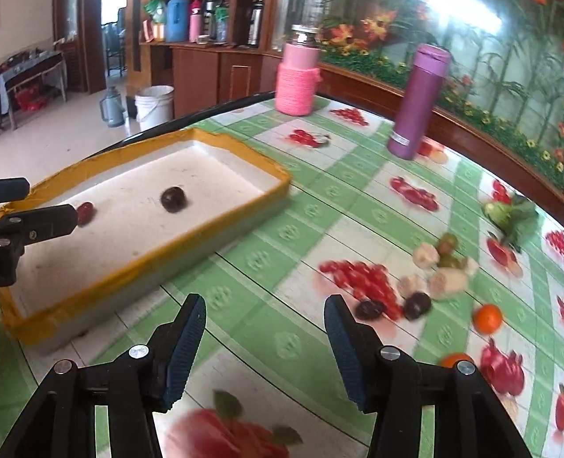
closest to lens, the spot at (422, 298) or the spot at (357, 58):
The spot at (422, 298).
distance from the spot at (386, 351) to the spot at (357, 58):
1.385 m.
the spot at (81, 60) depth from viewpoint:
2.268 m.
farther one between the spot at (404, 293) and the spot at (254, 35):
The spot at (254, 35).
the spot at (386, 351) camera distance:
0.076 m.
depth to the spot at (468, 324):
0.225 m.
